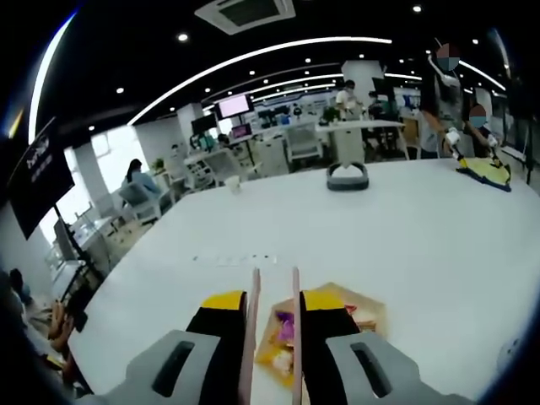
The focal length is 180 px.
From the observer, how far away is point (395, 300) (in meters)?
0.242

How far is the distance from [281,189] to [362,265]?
1.760 feet

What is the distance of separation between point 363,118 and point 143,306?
12.900ft

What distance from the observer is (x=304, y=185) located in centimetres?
78.9

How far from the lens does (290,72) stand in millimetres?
4648

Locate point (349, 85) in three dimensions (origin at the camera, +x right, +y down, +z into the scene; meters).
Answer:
(1.609, -2.574, 2.818)

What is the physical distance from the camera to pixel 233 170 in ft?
6.026

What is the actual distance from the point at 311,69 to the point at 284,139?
4.215 m

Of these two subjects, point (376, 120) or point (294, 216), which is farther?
point (376, 120)

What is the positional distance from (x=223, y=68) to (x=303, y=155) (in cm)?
360.2

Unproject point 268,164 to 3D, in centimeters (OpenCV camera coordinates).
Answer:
(-5.3, -64.7, 256.6)

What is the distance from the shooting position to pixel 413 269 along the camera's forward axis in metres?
0.279

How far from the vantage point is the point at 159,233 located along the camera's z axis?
732 millimetres

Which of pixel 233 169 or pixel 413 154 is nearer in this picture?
pixel 233 169

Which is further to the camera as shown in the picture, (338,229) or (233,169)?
(233,169)

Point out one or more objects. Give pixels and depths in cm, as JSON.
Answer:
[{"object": "white tabletop", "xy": [405, 228], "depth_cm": 38.6}, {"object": "container", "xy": [364, 310], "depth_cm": 23.9}]

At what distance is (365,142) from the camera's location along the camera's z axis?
3.344m

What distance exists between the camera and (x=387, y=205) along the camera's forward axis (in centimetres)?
49.4
